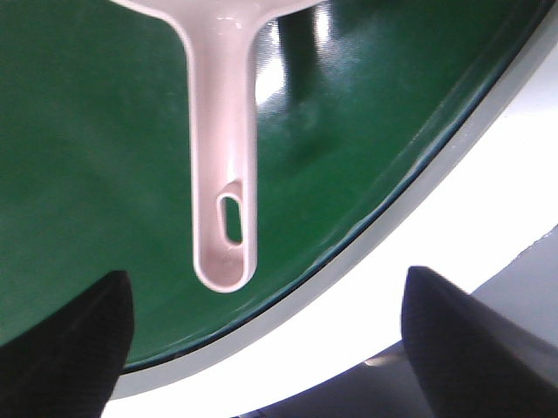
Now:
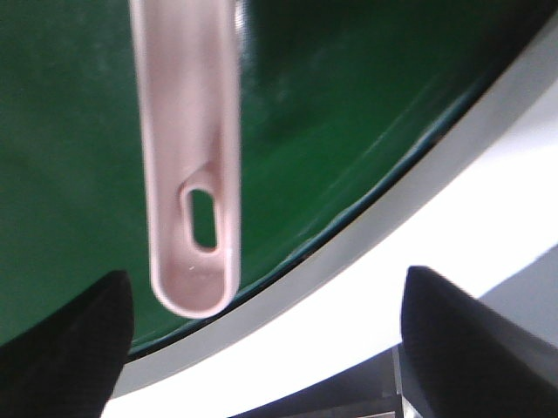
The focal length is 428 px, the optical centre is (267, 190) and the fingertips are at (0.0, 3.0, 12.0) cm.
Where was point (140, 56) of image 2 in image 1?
[193, 103]
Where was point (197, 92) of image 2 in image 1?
[231, 128]
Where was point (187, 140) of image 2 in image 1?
[223, 161]
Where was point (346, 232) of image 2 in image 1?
[359, 239]
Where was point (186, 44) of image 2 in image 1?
[225, 95]
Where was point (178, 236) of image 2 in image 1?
[214, 231]
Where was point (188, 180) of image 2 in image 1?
[223, 190]
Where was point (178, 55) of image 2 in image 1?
[219, 103]
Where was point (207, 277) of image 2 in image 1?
[233, 263]
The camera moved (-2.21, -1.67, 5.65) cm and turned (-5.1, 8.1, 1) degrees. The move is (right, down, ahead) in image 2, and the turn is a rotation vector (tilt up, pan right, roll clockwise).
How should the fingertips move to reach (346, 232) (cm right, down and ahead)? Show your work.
Same point in image 1: (359, 239)
Lens distortion: small
Without the rotation = (359, 239) rotated by (5.1, -8.1, -1) degrees = (297, 199)
Disparity in x = 297 - 346 = -49 px
Pixels from centre = 297 - 267 = 30 px
Depth = (focal length · move right - pixels from centre · move ahead) / disparity = (428 · (-2.21) - 30 · 5.65) / (-49) = (-945.88 - 169.5) / (-49) = -1115.38 / (-49) = 22.8 cm
Right of the camera = (x - centre x) · depth / focal length = (346 - 267) · 22.8 / 428 = 4.2 cm
Down from the camera = (y - centre y) · depth / focal length = (232 - 190) · 22.8 / 428 = 2.2 cm
From the fingertips = (right, down, depth) - fingertips = (4.2, 2.2, 22.8) - (0.0, 3.0, 12.0) = (4.2, -0.8, 10.8) cm
Would the fingertips close on that exact spot? no
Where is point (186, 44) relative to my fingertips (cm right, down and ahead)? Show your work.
Same point in image 1: (225, 95)
Lens distortion: small
Without the rotation = (225, 95) rotated by (5.1, -8.1, -1) degrees = (159, 52)
Disparity in x = 159 - 186 = -27 px
Pixels from centre = 159 - 267 = -108 px
Depth = (focal length · move right - pixels from centre · move ahead) / disparity = (428 · (-2.21) - (-108) · 5.65) / (-27) = (-945.88 - (-610.2)) / (-27) = -335.68 / (-27) = 12.4 cm
Right of the camera = (x - centre x) · depth / focal length = (186 - 267) · 12.4 / 428 = -2.3 cm
Down from the camera = (y - centre y) · depth / focal length = (44 - 190) · 12.4 / 428 = -4.2 cm
From the fingertips = (right, down, depth) - fingertips = (-2.3, -4.2, 12.4) - (0.0, 3.0, 12.0) = (-2.3, -7.2, 0.4) cm
Would the fingertips close on that exact spot? no
